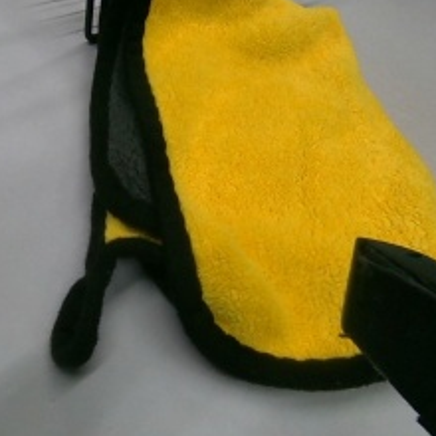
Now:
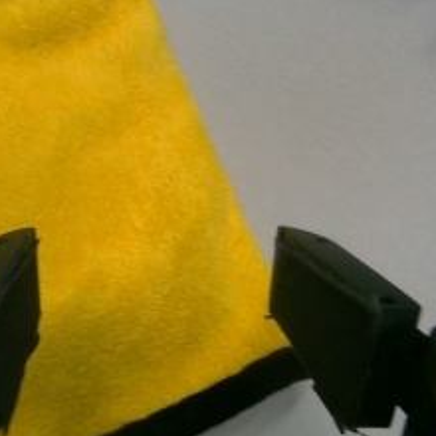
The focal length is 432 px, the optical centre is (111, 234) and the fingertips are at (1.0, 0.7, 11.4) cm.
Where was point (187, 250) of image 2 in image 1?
[432, 222]
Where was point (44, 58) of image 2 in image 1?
[270, 68]
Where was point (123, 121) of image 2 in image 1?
[345, 125]
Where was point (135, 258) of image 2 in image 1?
[386, 224]
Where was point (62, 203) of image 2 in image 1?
[316, 175]
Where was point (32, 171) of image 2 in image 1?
[287, 149]
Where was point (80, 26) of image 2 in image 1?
[297, 48]
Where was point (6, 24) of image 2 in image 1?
[246, 37]
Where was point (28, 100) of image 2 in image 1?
[267, 96]
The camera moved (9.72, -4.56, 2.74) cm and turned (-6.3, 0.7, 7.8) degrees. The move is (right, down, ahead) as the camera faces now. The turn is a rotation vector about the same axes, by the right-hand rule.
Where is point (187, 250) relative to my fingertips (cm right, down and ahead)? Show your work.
Same point in image 1: (432, 222)
Lens distortion: small
Without the rotation = (432, 222) rotated by (6.3, -0.7, -7.8) degrees = (421, 131)
Parallax in x = 421 − 187 = 234 px
Pixels from centre = 421 − 111 = 310 px
Depth = (focal length × move right − pixels from centre × move ahead) / parallax = (432 × 9.72 − 310 × 2.74) / 234 = (4199.04 − 849.4) / 234 = 3349.64 / 234 = 14.3 cm
Right of the camera = (x − centre x) × depth / focal length = (187 − 111) × 14.3 / 432 = 2.5 cm
Down from the camera = (y − centre y) × depth / focal length = (250 − 234) × 14.3 / 432 = 0.5 cm
Offset = (right, down, depth) − fingertips = (2.5, 0.5, 14.3) − (1.0, 0.7, 11.4) = (1.5, -0.2, 2.9) cm
If I closed now, would that point be between the fingertips? no
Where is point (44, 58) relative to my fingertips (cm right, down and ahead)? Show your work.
Same point in image 1: (270, 68)
Lens distortion: small
Without the rotation = (270, 68) rotated by (6.3, -0.7, -7.8) degrees = (244, -9)
Parallax in x = 244 − 44 = 200 px
Pixels from centre = 244 − 111 = 133 px
Depth = (focal length × move right − pixels from centre × move ahead) / parallax = (432 × 9.72 − 133 × 2.74) / 200 = (4199.04 − 364.42) / 200 = 3834.62 / 200 = 19.2 cm
Right of the camera = (x − centre x) × depth / focal length = (44 − 111) × 19.2 / 432 = -3.0 cm
Down from the camera = (y − centre y) × depth / focal length = (58 − 234) × 19.2 / 432 = -7.8 cm
Offset = (right, down, depth) − fingertips = (-3.0, -7.8, 19.2) − (1.0, 0.7, 11.4) = (-4.0, -8.5, 7.8) cm
If I closed now, would that point be between the fingertips? no
